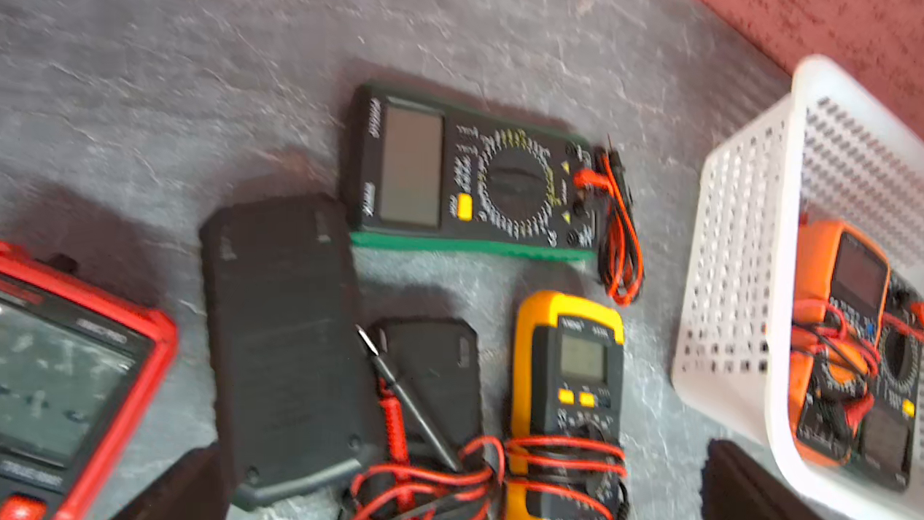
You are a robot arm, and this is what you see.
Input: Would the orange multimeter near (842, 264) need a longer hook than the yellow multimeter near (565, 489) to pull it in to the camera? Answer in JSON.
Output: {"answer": "yes"}
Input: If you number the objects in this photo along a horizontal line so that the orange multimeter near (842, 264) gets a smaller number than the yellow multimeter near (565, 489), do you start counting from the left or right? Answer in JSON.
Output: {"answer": "right"}
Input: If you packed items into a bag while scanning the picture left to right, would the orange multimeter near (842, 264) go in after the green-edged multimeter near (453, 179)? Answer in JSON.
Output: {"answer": "yes"}
